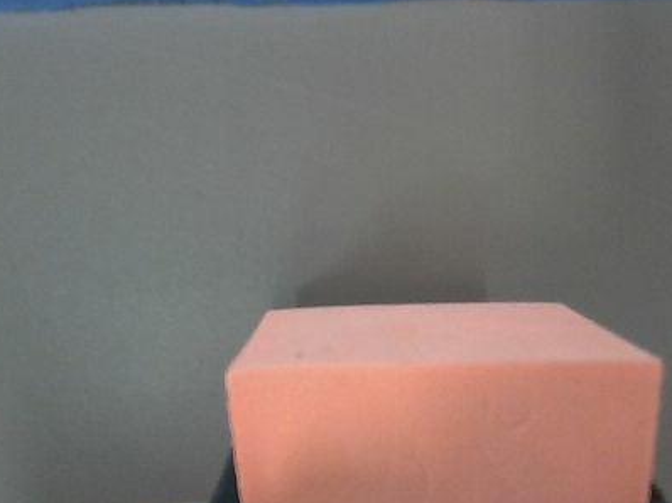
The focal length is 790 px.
Question: Depth estimate for the surface at 632,341, please. Tell me briefly.
Answer: It's roughly 17.9 cm from the lens.

Question: Can you tell how far the surface at 279,429 is from the camera? Tell me briefly.
Answer: Around 11.2 cm.

Question: Check which of the surface at 210,200 and the surface at 421,400 is farther from the camera. Tell me briefly.
Answer: The surface at 210,200 is more distant.

Question: what depth is the surface at 201,265 at
Tell me briefly.
Answer: The surface at 201,265 sits about 18.3 cm away.

Question: What's the distance from my viewpoint to the surface at 520,86? Tell me briefly.
Answer: It's about 17.6 cm away.

Question: How much distance separates the camera from the surface at 428,125? Tell me briefly.
Answer: The surface at 428,125 sits about 17.8 cm away.

